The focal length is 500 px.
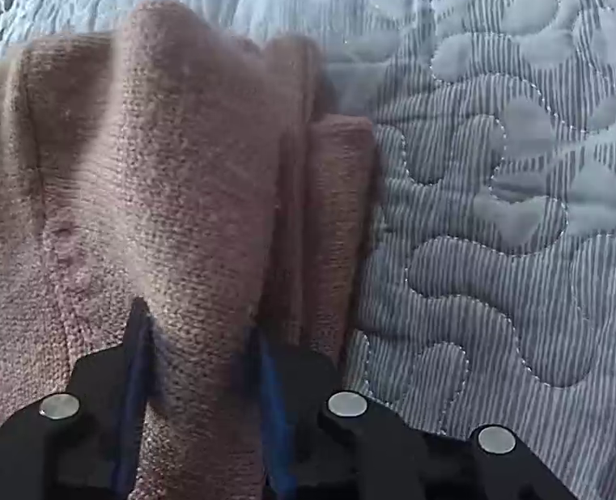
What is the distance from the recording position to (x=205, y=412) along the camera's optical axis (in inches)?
4.18

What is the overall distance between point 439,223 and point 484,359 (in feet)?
0.12

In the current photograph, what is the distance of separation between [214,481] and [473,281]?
0.08 metres

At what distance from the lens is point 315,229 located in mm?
133

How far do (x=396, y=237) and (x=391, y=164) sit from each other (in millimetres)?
21

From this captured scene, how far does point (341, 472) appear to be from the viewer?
74 mm

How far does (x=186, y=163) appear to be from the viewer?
104mm

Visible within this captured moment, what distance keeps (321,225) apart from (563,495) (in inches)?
3.62

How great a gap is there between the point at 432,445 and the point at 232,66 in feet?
0.31

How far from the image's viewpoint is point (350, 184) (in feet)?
0.44

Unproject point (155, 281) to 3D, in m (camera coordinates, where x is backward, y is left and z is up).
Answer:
(-0.105, 0.034, -0.007)

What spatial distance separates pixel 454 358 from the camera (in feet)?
0.40

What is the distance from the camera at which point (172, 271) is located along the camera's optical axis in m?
0.10

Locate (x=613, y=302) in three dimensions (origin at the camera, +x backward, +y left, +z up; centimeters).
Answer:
(-10.3, -7.4, -1.5)

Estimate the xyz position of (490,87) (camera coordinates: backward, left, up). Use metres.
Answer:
(-0.122, -0.051, 0.041)

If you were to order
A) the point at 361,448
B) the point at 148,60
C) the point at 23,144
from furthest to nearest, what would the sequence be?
the point at 23,144
the point at 148,60
the point at 361,448

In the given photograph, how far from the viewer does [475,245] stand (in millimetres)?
123

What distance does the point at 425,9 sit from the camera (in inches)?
5.19

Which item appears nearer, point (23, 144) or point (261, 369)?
point (261, 369)

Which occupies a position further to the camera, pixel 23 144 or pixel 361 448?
pixel 23 144

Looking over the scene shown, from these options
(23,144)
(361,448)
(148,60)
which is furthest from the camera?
(23,144)

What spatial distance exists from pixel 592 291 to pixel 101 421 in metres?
0.11
